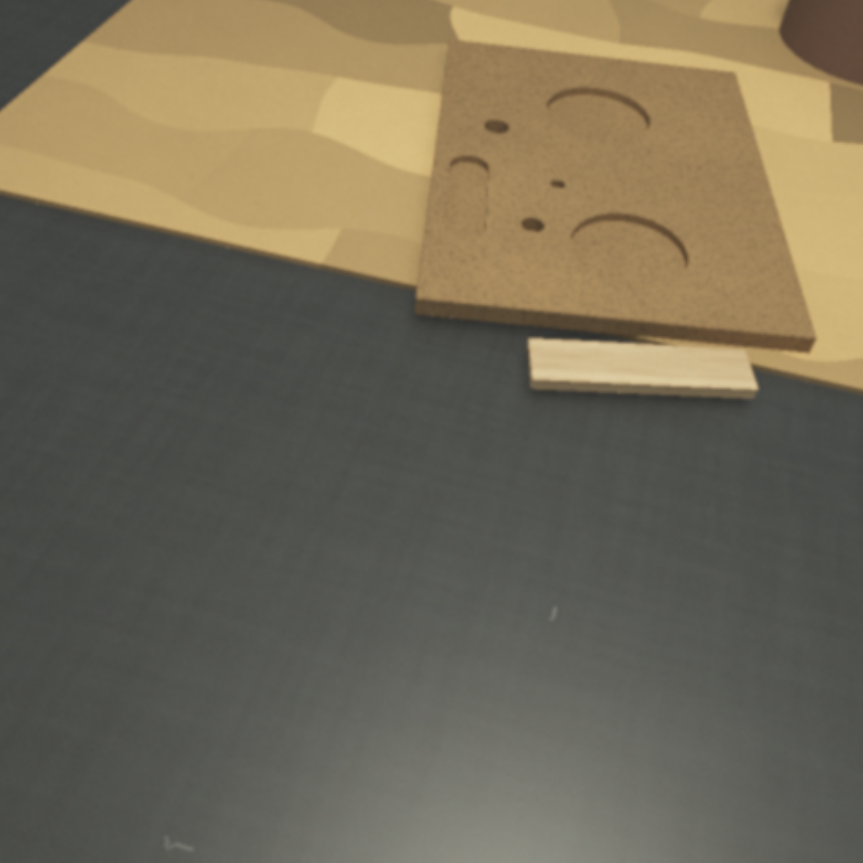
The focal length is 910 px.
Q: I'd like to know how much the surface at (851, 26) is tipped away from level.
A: approx. 90 degrees
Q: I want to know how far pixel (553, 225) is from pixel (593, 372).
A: approx. 8 cm
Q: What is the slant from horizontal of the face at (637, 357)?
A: approx. 0 degrees
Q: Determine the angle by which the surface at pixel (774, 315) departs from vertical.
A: approx. 90 degrees
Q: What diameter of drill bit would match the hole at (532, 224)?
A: approx. 1 cm
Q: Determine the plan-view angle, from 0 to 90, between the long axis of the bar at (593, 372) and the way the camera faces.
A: approx. 86 degrees
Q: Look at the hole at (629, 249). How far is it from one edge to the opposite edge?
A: approx. 5 cm
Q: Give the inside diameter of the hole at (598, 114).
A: approx. 5 cm
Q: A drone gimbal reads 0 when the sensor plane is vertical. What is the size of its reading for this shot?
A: approx. 49 degrees
